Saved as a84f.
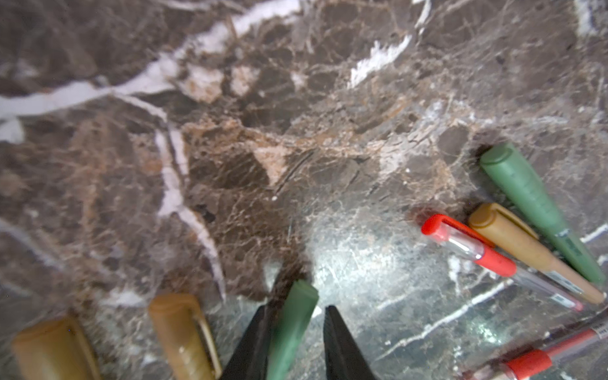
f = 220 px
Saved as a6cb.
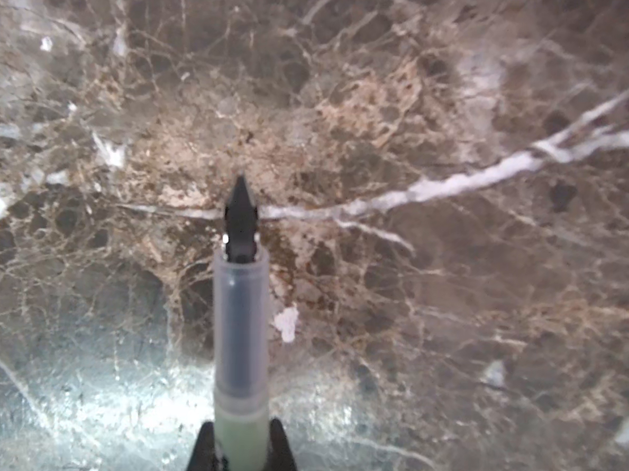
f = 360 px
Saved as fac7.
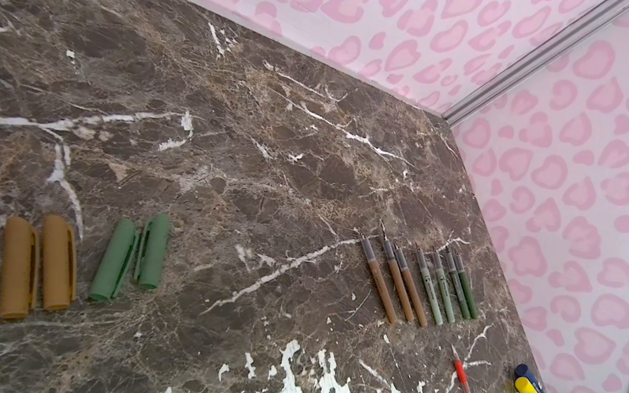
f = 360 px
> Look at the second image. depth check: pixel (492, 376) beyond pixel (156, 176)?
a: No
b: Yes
b
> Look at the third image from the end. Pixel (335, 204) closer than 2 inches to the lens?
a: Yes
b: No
b
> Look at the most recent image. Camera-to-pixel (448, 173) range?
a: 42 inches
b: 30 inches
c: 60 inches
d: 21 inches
b
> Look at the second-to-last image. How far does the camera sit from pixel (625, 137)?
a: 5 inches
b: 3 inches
a
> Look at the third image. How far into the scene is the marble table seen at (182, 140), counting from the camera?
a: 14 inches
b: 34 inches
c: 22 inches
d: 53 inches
a
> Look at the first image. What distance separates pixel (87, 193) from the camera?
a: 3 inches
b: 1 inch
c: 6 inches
a
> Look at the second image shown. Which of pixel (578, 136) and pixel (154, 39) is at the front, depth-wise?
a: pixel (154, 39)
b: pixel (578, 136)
a
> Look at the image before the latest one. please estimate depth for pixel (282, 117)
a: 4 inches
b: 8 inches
a
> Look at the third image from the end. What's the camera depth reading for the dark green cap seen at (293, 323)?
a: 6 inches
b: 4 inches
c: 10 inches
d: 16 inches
b
